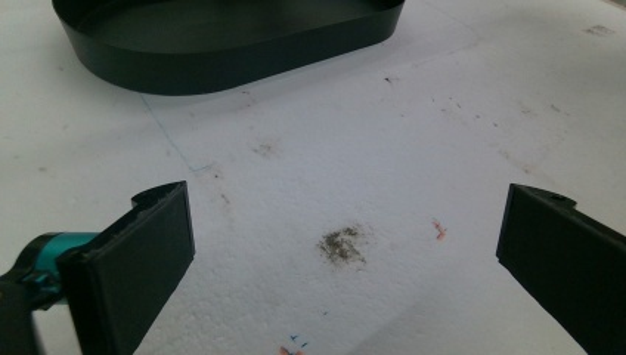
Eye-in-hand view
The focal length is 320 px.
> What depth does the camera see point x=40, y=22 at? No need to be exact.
9 in
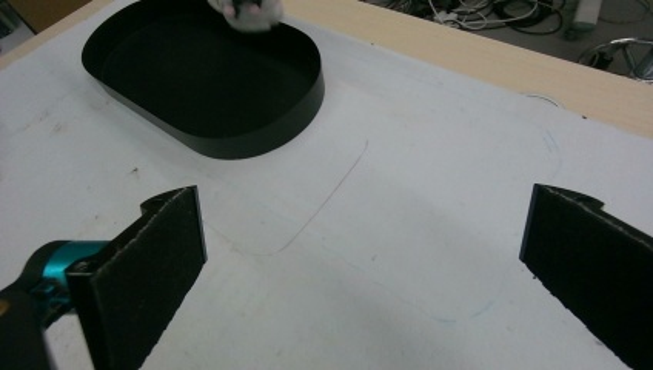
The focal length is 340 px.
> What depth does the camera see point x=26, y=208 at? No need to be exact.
12 in
